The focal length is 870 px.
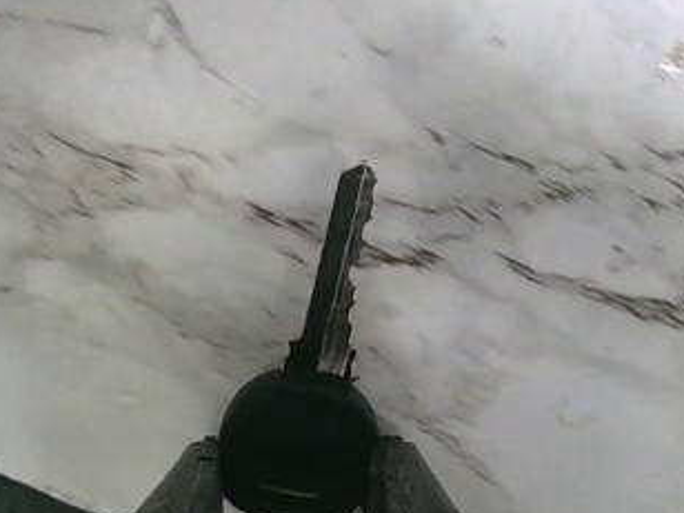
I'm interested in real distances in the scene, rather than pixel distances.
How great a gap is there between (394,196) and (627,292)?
1.56 inches

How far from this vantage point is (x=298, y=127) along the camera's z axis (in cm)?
13.6

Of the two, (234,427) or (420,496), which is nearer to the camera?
(420,496)

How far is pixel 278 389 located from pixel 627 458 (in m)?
0.060

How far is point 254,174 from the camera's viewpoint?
0.454 ft

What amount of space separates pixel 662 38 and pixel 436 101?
0.108 ft

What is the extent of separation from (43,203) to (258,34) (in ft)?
0.147

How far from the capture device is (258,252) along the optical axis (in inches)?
5.58

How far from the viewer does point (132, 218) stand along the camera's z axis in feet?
0.467

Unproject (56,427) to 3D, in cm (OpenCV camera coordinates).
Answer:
(-5.1, 3.1, 15.4)

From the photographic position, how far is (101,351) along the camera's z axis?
149 millimetres

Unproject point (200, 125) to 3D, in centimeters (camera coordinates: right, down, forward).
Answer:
(-2.2, -2.0, 13.7)

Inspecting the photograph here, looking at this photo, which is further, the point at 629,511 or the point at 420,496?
the point at 629,511

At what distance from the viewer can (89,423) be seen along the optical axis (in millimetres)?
154

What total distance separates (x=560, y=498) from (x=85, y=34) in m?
0.108

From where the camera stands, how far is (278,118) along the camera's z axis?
136mm

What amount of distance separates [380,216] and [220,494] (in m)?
0.050

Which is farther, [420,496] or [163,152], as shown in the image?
[163,152]

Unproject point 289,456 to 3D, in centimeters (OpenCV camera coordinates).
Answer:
(-0.9, 3.3, 14.2)

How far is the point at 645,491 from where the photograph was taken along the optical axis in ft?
0.477

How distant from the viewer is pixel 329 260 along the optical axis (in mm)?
136
